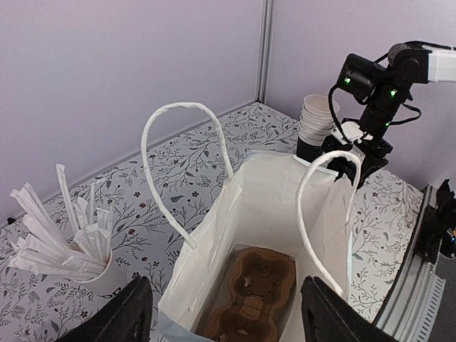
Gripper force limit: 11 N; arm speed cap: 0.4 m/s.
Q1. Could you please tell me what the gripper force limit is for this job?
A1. It is 11 N.

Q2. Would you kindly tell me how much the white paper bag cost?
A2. I'm sorry, but the photo doesn't show what the bag cost, so I can't tell.

Q3. To center the gripper on the brown pulp cup carrier seen at (253, 285), go left or right?
A3. It's right for the brown pulp cup carrier seen at (253, 285).

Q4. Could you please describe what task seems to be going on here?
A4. A robot seems to be packing items into a paper bag on a counter, with a drink carrier already inside.

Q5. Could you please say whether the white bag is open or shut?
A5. The white bag is open at the top.

